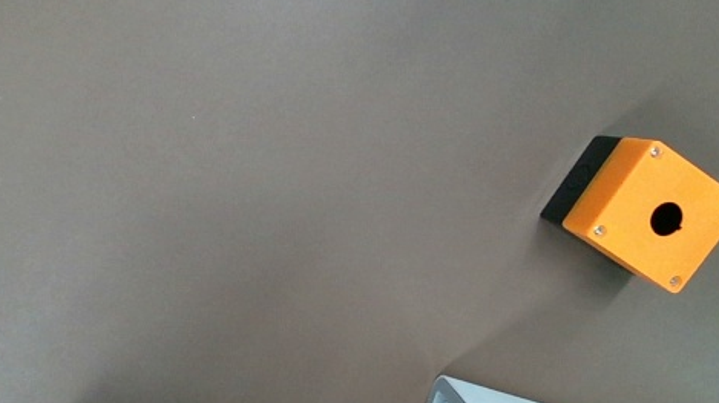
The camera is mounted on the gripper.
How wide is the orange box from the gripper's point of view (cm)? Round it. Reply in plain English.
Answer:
Just about 9 centimetres.
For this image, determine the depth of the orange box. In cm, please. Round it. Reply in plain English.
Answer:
I'd estimate 37 centimetres.
